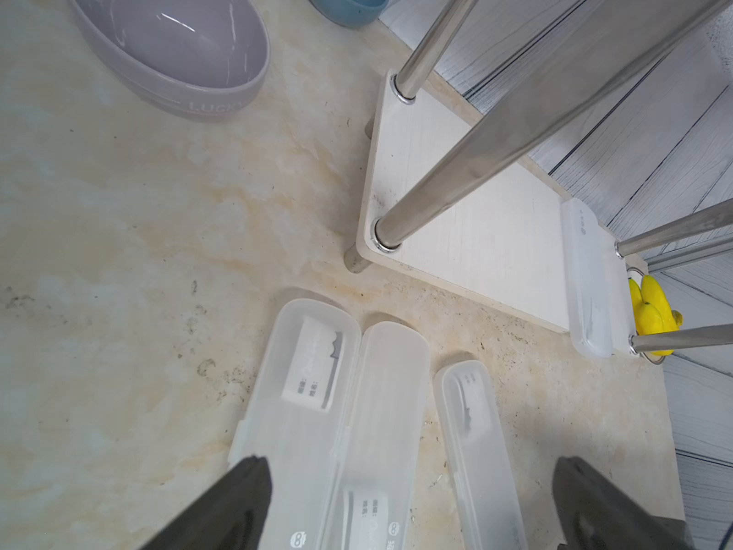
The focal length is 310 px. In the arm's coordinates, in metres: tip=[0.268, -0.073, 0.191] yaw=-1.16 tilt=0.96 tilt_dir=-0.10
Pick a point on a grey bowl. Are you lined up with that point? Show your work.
Grey bowl: pixel (186, 52)
Going straight down, the gripper lands at: (267, 428)
Error right in the picture ≈ -0.102 m
Error up in the picture ≈ 0.265 m
Picture right, in the arm's axes = (cos(yaw), sin(yaw)) = (cos(-1.16), sin(-1.16)) = (0.399, -0.917)
Picture up, in the arm's axes = (-sin(yaw), cos(yaw)) = (0.917, 0.399)
Move = error right · picture right + error up · picture up = -0.102 · (0.399, -0.917) + 0.265 · (0.917, 0.399) = (0.202, 0.199) m
Target = tip + move = (0.268, -0.073) + (0.202, 0.199) = (0.470, 0.126) m
Distance to move = √(0.202² + 0.199²) = 0.284 m
Lined up (within 0.02 m)? 0.284 ≥ 0.02, so no
